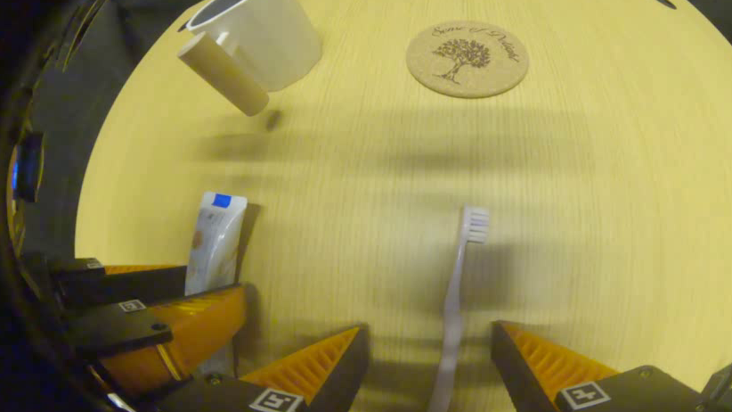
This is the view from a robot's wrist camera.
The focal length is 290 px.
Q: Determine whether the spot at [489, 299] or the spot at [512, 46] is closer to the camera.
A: The spot at [489, 299]
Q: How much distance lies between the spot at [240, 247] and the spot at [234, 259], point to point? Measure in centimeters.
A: 1.8 cm
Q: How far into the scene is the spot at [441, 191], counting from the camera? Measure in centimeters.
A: 17.1 cm
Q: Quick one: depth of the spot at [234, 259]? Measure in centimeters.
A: 19.2 cm
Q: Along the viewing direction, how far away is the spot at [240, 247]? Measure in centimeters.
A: 20.8 cm
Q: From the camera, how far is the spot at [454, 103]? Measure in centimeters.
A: 18.3 cm
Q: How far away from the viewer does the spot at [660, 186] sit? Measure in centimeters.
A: 12.0 cm
